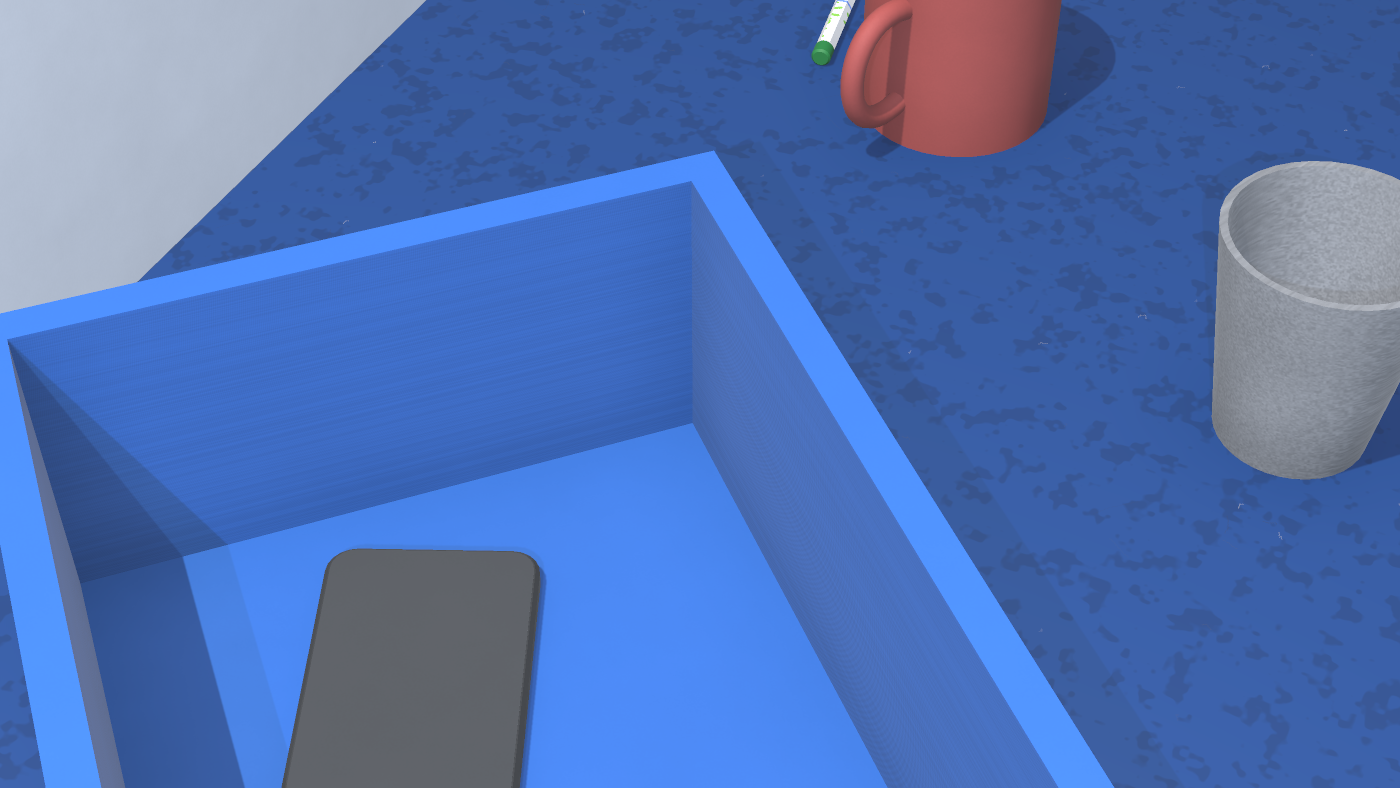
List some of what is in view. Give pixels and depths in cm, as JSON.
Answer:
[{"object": "cup", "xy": [1293, 346], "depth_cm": 75.3}]

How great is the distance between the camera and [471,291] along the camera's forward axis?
74.1 cm

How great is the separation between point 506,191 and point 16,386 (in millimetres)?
307

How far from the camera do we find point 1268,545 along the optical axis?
782mm

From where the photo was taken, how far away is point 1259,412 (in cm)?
78.7

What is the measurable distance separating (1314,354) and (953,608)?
8.70 inches

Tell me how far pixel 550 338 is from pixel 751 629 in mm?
126

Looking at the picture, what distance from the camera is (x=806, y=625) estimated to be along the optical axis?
0.744m

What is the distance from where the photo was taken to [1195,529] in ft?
2.583

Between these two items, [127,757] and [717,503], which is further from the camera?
[717,503]

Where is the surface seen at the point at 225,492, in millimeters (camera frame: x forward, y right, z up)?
(761, -168, -35)

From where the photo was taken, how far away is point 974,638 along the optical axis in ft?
1.949

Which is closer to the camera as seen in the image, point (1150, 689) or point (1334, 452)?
point (1150, 689)

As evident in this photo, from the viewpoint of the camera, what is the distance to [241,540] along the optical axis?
2.557ft

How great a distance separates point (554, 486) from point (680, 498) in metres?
0.047

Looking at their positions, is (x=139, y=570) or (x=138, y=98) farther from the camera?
(x=138, y=98)

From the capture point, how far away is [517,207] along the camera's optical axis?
73.3 cm

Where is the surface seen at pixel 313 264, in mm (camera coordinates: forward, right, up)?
(711, -128, 43)
